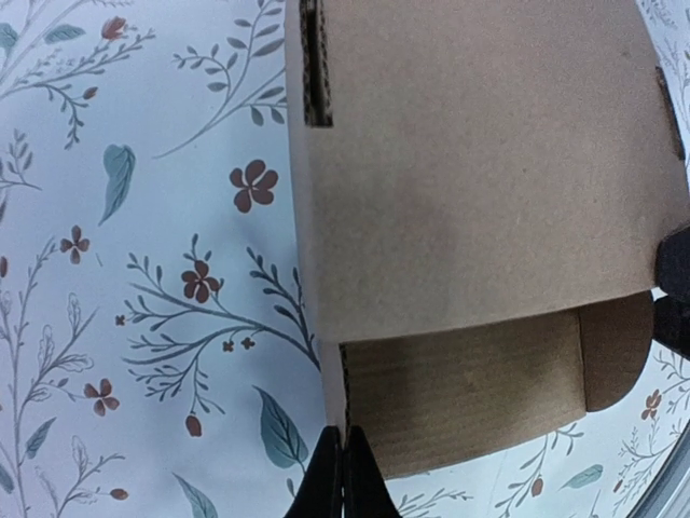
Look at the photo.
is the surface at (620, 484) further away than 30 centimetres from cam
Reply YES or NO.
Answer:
NO
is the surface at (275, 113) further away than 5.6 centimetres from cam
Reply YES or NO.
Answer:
YES
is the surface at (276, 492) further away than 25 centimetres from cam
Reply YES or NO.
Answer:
NO
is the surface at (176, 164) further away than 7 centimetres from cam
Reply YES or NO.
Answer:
YES
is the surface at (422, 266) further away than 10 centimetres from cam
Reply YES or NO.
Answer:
NO
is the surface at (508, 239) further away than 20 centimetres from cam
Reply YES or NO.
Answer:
NO
